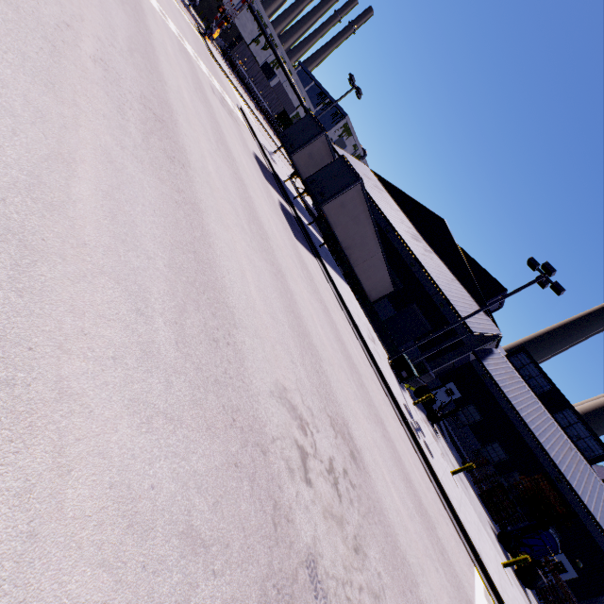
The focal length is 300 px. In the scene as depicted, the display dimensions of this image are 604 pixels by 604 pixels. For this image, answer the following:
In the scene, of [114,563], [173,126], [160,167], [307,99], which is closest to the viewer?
[114,563]

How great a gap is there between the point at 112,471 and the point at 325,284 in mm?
13961

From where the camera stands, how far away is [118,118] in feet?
19.5

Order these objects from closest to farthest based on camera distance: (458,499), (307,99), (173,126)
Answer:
1. (173,126)
2. (458,499)
3. (307,99)

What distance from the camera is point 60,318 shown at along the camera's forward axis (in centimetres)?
277

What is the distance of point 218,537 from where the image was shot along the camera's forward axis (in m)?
2.92

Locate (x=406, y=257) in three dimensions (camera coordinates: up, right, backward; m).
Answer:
(4.54, 10.56, -30.58)

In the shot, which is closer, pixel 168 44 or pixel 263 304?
pixel 263 304

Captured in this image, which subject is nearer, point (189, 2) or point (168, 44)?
point (168, 44)

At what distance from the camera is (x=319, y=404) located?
6.73m

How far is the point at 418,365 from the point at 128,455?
72.0 feet

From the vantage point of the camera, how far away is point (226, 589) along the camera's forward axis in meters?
2.71

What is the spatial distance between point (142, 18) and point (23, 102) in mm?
13752

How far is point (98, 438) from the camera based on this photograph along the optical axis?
2486mm

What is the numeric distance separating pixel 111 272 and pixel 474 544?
48.1 feet

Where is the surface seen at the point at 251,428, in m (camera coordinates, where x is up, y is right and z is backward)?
(-1.78, -0.71, -4.23)

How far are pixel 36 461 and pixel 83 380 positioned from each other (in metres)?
0.70

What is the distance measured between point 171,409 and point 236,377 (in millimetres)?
1391

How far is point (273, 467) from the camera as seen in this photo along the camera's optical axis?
13.7 ft

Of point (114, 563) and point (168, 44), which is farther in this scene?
point (168, 44)

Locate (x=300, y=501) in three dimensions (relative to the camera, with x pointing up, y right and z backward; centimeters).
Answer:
(-283, -2, -429)

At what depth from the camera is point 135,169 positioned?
17.8 ft

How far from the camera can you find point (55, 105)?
4438 millimetres
